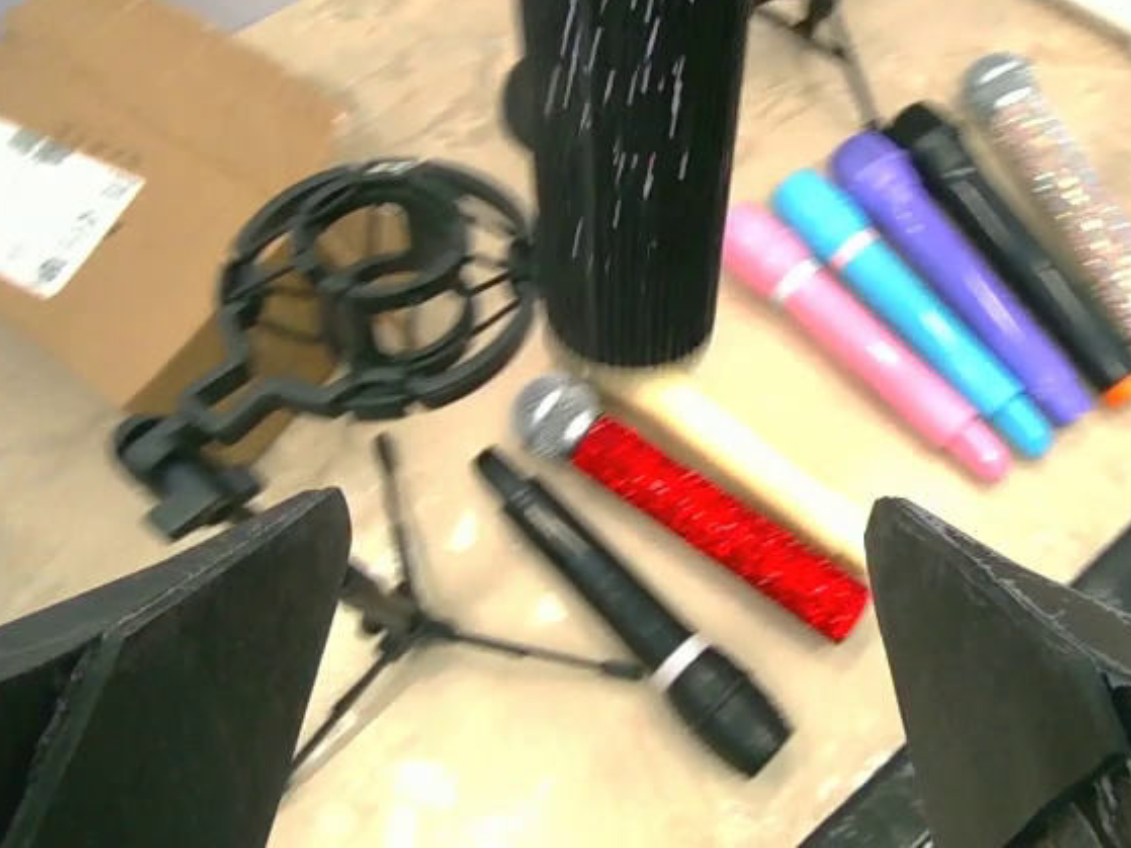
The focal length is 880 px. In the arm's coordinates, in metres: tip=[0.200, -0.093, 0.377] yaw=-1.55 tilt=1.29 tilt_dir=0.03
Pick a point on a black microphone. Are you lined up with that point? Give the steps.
Black microphone: at (717, 697)
Where the gripper would land if lowered vertically: (648, 705)
Gap right in the image ≈ 0.035 m
Gap up in the image ≈ 0.000 m
Image right, in the arm's axes = (cos(yaw), sin(yaw)) = (cos(-1.55), sin(-1.55)) = (0.021, -1.000)
Image up, in the arm's axes = (-sin(yaw), cos(yaw)) = (1.000, 0.021)
Move = gap right · image right + gap up · image up = 0.035 · (0.021, -1.000) + 0.000 · (1.000, 0.021) = (0.001, -0.035) m
Target = tip + move = (0.200, -0.093) + (0.001, -0.035) = (0.201, -0.128) m
Distance to move = √(0.001² + (-0.035)²) = 0.035 m
Lined up (within 0.02 m)? 0.035 ≥ 0.02, so no
